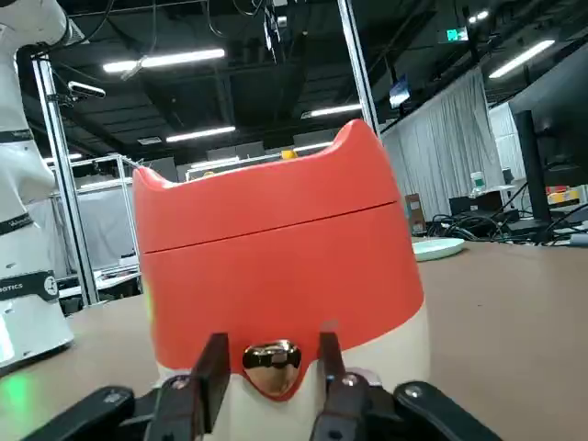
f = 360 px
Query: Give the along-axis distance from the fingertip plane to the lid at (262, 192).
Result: About 1.1 cm, forward only.
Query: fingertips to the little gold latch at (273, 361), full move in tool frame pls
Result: 0.1 cm to the left, 0.4 cm down and 0.6 cm back in the gripper frame.
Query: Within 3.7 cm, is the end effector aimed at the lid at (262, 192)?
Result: no
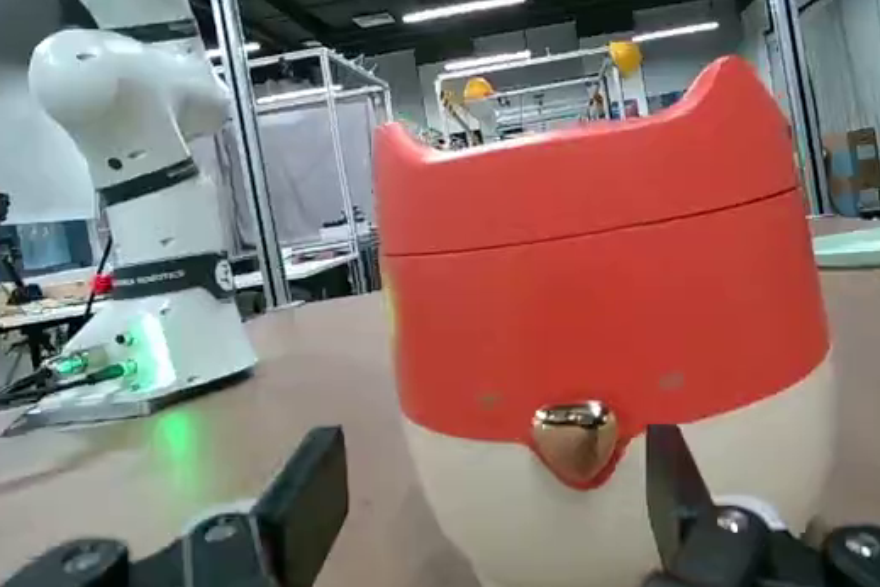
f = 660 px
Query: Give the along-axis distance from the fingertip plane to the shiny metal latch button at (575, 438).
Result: About 3.3 cm, forward only.
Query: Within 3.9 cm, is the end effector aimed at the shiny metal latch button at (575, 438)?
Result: yes
